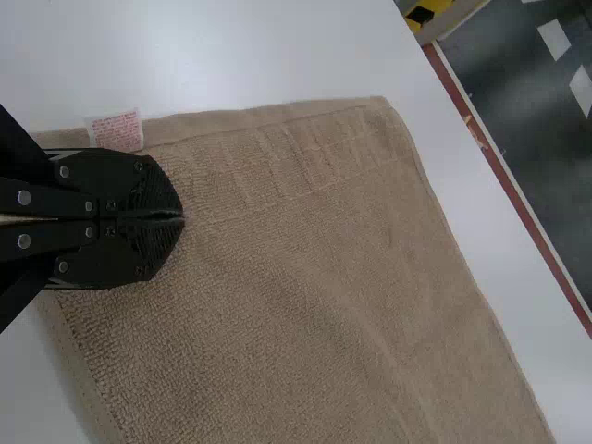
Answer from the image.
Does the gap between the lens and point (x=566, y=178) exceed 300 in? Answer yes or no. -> no
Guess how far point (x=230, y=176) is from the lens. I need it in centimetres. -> about 21.8 cm
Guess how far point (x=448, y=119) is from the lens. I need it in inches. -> about 15.5 in
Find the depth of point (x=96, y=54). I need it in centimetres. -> about 19.5 cm
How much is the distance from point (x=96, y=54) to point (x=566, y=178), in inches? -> about 151.9 in
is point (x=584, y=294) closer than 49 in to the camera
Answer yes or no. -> no
